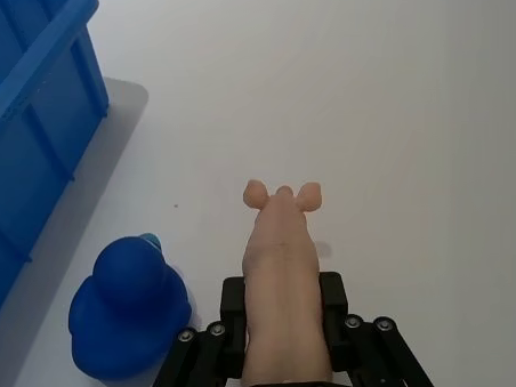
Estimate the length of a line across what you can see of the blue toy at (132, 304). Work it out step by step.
True size ≈ 4.8 cm
Edge pixels: (83, 371), (164, 261)
Apparent size = √((164 - 83)² + (371 - 261)²) = 137 px
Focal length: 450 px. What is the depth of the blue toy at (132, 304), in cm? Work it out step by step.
Distance from the camera = focal length · true size / apparent size = 450 · 4.8 / 137 = 15.8 cm
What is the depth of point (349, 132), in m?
0.26
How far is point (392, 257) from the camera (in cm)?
21.6
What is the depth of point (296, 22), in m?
0.33
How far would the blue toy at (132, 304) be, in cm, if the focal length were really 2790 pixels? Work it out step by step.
Distance from the camera = focal length · true size / apparent size = 2790 · 4.8 / 137 = 97.8 cm
